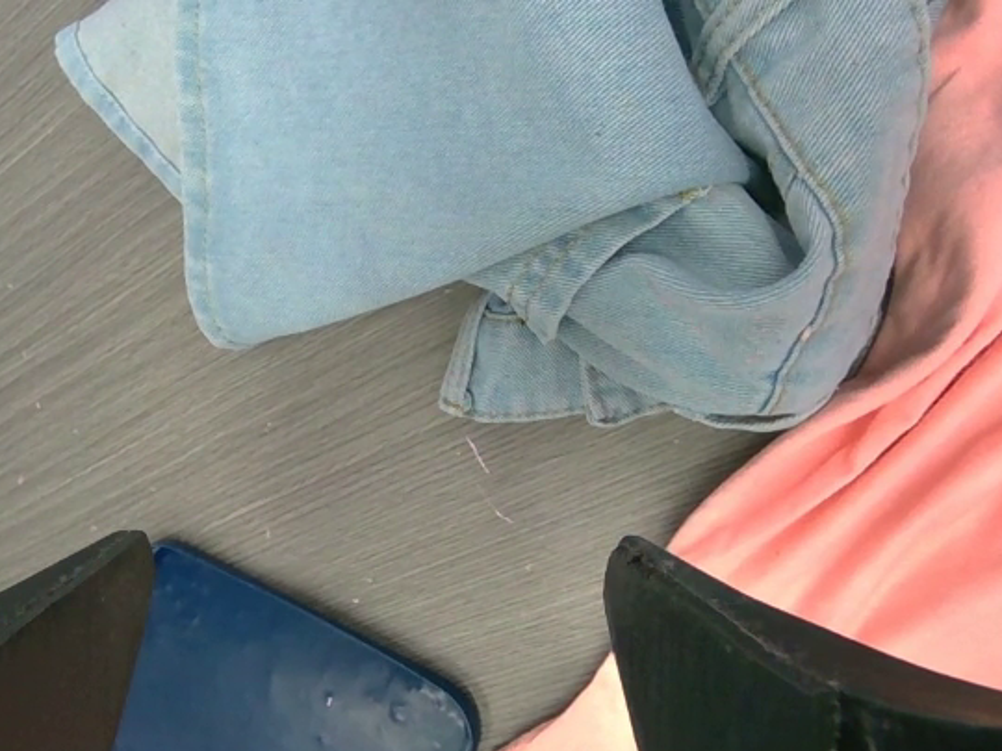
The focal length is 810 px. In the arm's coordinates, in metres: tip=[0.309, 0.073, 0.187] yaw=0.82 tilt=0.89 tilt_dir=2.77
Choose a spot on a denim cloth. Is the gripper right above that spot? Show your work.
Denim cloth: at (624, 158)
Where the gripper would land: (566, 475)
Offset right in the picture ≈ 0.033 m
Offset up in the picture ≈ 0.089 m
Picture right, in the arm's axes = (cos(yaw), sin(yaw)) = (cos(0.82), sin(0.82)) = (0.682, 0.731)
Picture up, in the arm's axes = (-sin(yaw), cos(yaw)) = (-0.731, 0.682)
Move = offset right * picture right + offset up * picture up = 0.033 * (0.682, 0.731) + 0.089 * (-0.731, 0.682) = (-0.043, 0.085) m
Target = tip + move = (0.309, 0.073) + (-0.043, 0.085) = (0.266, 0.158) m
Length of the move = sqrt((-0.043)^2 + 0.085^2) = 0.095 m
Lined up (within 0.02 m)? 0.095 >= 0.02, so no
